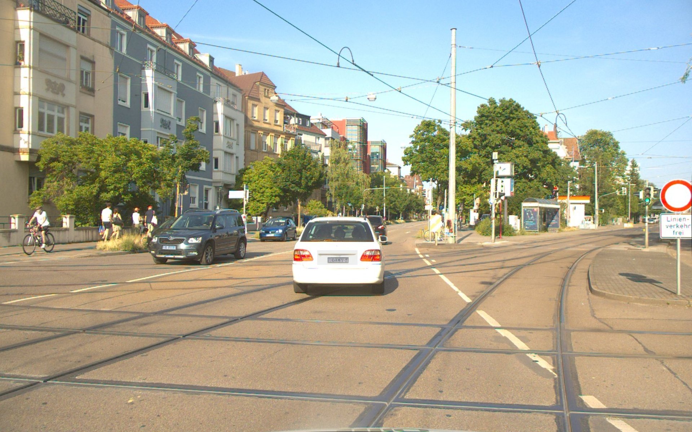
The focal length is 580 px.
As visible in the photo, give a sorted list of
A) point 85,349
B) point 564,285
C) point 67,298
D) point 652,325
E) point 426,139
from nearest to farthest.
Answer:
point 85,349 → point 652,325 → point 67,298 → point 564,285 → point 426,139

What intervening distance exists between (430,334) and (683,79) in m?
33.5

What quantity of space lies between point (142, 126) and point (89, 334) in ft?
125

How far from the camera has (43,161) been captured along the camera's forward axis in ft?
95.0

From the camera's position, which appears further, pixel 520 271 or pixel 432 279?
pixel 520 271

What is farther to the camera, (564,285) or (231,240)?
(231,240)

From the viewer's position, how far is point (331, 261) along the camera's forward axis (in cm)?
1037

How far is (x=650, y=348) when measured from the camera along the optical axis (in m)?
7.03

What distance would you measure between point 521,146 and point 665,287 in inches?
1924

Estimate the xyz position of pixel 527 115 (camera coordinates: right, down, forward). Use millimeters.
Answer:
(20543, -10862, 68114)

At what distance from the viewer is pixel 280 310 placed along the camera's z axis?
9641 millimetres

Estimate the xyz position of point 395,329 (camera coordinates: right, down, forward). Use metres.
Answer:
(0.60, 1.53, 7.99)

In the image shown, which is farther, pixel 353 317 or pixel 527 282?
pixel 527 282

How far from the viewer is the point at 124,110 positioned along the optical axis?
133 feet

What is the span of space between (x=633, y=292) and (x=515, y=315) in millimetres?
3556

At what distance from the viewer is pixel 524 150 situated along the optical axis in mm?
59322

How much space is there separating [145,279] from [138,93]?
106ft

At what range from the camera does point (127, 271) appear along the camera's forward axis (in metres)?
15.7

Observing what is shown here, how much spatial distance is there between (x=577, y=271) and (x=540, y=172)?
4574 cm

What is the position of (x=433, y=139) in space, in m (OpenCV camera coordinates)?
(7.76, -6.59, 55.21)

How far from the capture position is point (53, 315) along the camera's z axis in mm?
8868

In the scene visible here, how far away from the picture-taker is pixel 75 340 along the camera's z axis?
7.15 metres

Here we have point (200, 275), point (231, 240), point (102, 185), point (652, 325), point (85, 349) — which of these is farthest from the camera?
point (102, 185)
